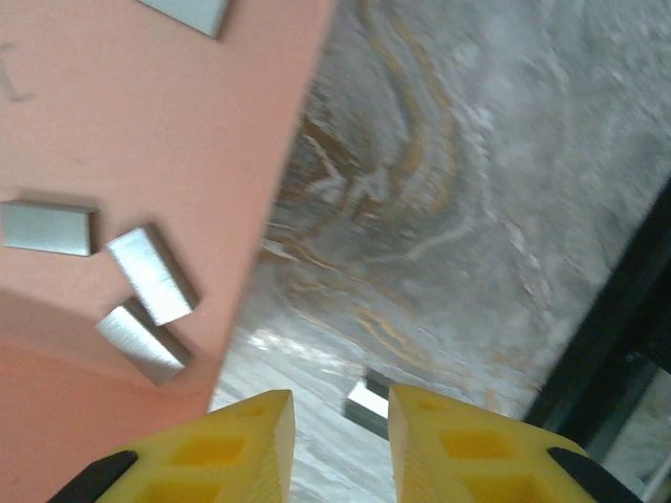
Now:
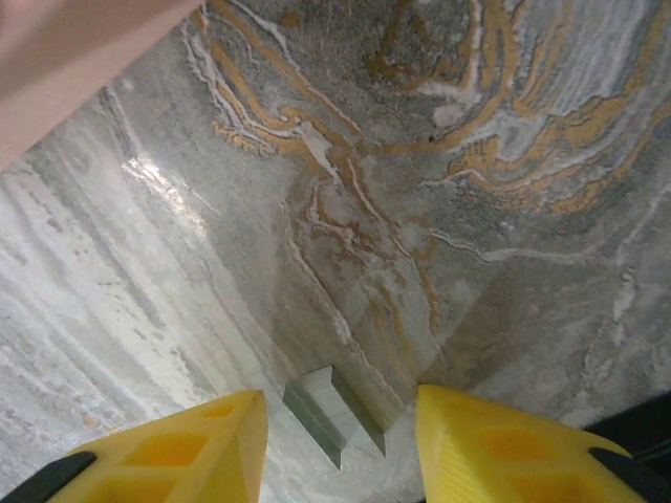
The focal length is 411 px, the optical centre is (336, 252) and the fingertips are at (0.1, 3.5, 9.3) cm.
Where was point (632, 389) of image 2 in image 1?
[578, 292]
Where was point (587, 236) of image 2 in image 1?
[460, 213]
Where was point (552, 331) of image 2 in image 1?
[487, 281]
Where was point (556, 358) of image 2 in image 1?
[506, 298]
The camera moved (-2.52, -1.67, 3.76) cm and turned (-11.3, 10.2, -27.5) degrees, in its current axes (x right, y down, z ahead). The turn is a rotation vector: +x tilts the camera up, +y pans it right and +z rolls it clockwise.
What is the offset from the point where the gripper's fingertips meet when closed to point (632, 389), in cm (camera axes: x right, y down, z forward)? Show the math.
Match in image 1: (578, 292)
Lens distortion: small
Without the rotation = (578, 292) rotated by (11.3, -10.2, 27.5) degrees = (464, 294)
Parallax in x = 464 − 632 = -168 px
Pixels from centre = 464 − 336 = 128 px
Depth = (focal length × move right − pixels from centre × move ahead) / parallax = (411 × (-2.52) − 128 × 3.76) / (-168) = (-1035.72 − 481.28) / (-168) = -1517 / (-168) = 9.0 cm
Right of the camera = (x − centre x) × depth / focal length = (632 − 336) × 9.0 / 411 = 6.5 cm
Down from the camera = (y − centre y) × depth / focal length = (389 − 252) × 9.0 / 411 = 3.0 cm
From the fingertips = (right, down, depth) − fingertips = (6.5, 3.0, 9.0) − (0.1, 3.5, 9.3) = (6.4, -0.5, -0.3) cm
Between the fingers? no
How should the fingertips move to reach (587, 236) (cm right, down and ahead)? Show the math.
Match in image 1: (460, 213)
Lens distortion: small
Without the rotation = (460, 213) rotated by (11.3, -10.2, 27.5) degrees = (411, 180)
Parallax in x = 411 − 587 = -176 px
Pixels from centre = 411 − 336 = 75 px
Depth = (focal length × move right − pixels from centre × move ahead) / parallax = (411 × (-2.52) − 75 × 3.76) / (-176) = (-1035.72 − 282) / (-176) = -1317.72 / (-176) = 7.5 cm
Right of the camera = (x − centre x) × depth / focal length = (587 − 336) × 7.5 / 411 = 4.6 cm
Down from the camera = (y − centre y) × depth / focal length = (236 − 252) × 7.5 / 411 = -0.3 cm
From the fingertips = (right, down, depth) − fingertips = (4.6, -0.3, 7.5) − (0.1, 3.5, 9.3) = (4.5, -3.8, -1.8) cm
Between the fingers? no
